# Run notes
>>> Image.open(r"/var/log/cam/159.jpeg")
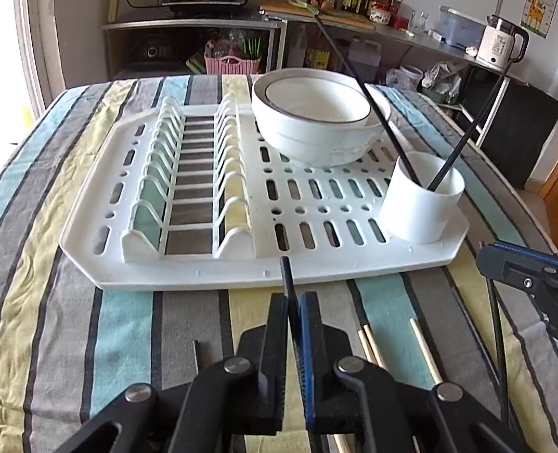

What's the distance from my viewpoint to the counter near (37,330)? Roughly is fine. 0.19 meters.
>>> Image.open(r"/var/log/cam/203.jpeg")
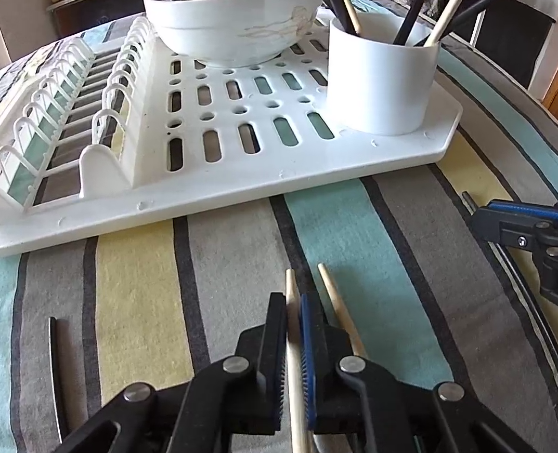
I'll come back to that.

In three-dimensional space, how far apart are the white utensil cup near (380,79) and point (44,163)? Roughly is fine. They're about 0.22 meters apart.
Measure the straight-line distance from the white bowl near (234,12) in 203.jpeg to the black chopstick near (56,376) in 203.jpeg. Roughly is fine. ~0.23 meters
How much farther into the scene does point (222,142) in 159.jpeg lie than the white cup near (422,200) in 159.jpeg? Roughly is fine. 0.10 meters behind.
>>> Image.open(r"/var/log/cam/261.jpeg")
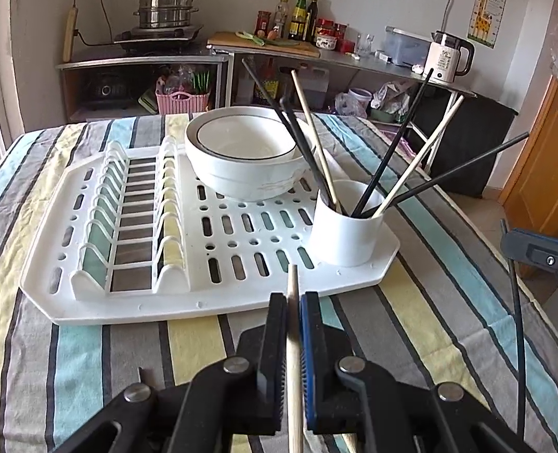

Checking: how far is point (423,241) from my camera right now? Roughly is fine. 0.37 meters, roughly.
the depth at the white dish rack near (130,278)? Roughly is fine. I'd estimate 0.27 meters.
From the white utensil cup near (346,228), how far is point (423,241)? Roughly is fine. Approximately 0.15 meters.
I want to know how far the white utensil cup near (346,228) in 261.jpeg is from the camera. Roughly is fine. Approximately 0.28 meters.
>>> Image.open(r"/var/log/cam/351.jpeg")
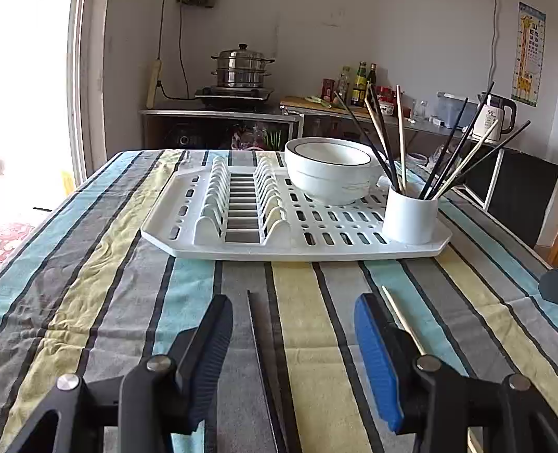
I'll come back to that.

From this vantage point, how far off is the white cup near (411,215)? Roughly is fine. I'd estimate 0.36 meters.
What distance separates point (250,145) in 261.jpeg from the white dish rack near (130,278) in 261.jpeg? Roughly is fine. It's about 0.21 meters.
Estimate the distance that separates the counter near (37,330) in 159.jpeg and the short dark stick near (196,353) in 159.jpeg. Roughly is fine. That's roughly 0.14 meters.
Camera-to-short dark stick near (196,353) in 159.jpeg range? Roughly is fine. Roughly 0.20 meters.
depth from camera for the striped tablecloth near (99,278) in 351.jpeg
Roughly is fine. I'd estimate 0.29 meters.
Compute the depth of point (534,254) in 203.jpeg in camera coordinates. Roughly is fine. Looks like 0.11 meters.
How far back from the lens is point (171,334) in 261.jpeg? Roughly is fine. 0.24 meters from the camera.
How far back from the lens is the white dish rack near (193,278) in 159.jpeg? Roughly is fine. Approximately 0.23 meters.
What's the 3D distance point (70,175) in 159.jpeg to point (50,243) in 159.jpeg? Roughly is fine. It's about 0.10 meters.
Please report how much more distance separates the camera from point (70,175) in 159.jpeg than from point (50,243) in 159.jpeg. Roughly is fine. My estimate is 0.07 meters.
